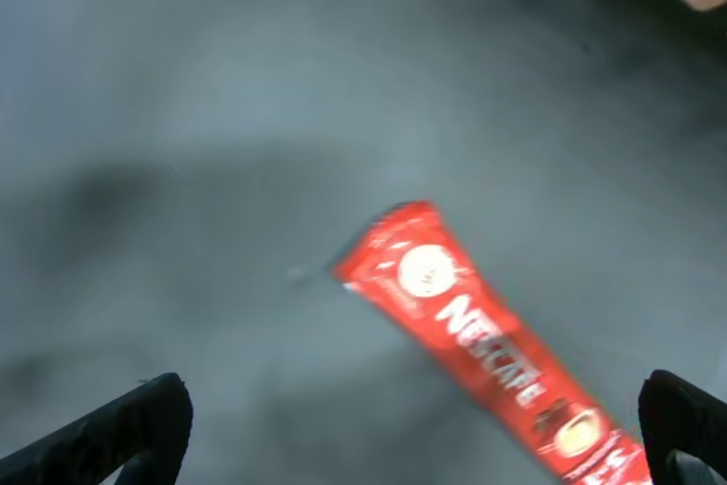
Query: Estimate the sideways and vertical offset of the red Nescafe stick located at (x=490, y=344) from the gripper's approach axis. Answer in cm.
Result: It's 2.5 cm right and 2.3 cm down.
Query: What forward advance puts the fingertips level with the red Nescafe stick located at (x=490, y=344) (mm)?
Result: Around 46 mm to go.
